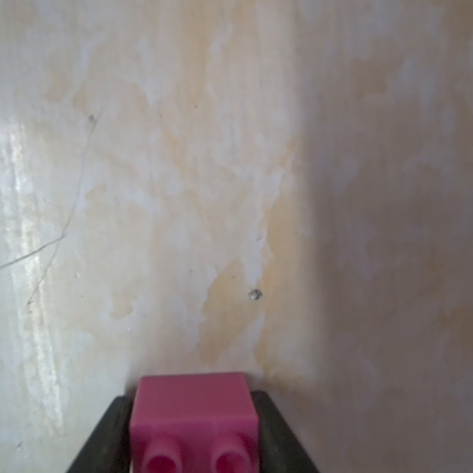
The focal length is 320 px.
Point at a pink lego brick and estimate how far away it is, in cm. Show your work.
Location: (194, 427)
Endpoints: (131, 451), (258, 450)
Size in pixels = sqrt((258 - 131)^2 + (451 - 450)^2) = 127 px
Actual size: about 3.0 cm
Distance from the camera = focal length * actual size / size in pixels = 320 * 3.0 / 127 = 7.6 cm
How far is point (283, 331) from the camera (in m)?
0.096
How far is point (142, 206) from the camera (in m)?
0.091
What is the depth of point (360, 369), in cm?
9.9
